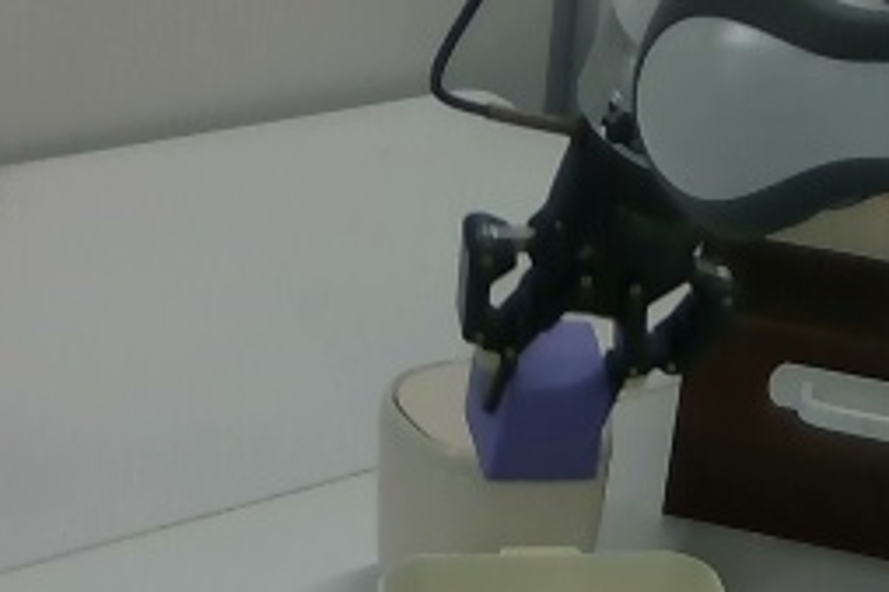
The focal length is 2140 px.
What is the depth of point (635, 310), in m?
1.016
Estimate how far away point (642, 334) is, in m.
1.029
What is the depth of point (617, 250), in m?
0.962
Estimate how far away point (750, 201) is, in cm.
78.0
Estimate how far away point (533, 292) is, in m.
1.026
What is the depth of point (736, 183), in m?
0.775
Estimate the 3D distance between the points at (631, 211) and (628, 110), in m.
0.052
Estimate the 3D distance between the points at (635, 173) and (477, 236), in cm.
8.7
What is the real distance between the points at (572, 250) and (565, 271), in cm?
1.2
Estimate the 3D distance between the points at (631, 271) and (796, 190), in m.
0.241
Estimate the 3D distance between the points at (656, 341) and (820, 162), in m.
0.305
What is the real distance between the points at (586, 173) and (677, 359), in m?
0.132
